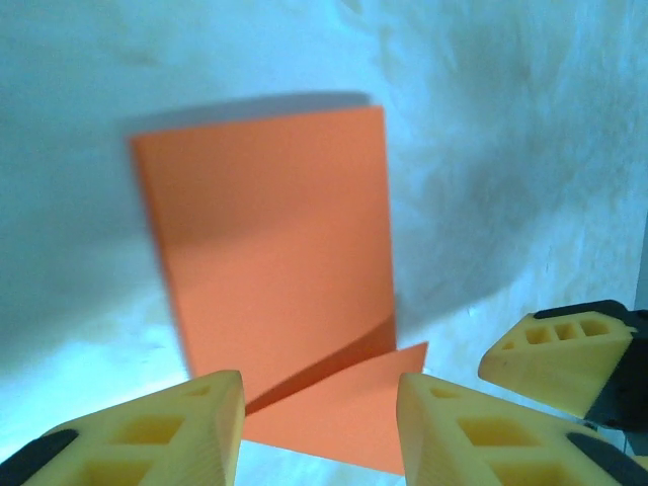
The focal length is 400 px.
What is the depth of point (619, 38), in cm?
34.8
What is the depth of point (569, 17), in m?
0.276
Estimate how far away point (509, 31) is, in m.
0.228
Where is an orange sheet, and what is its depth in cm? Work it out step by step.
Pixel: (268, 208)
Edges: (256, 120), (292, 395)
Size in the image = √((292 - 256)² + (395 - 120)²) = 277 px
Real size ≈ 10.6 cm
Depth = focal length · real size / size in the image = 400 · 10.6 / 277 = 15.3 cm
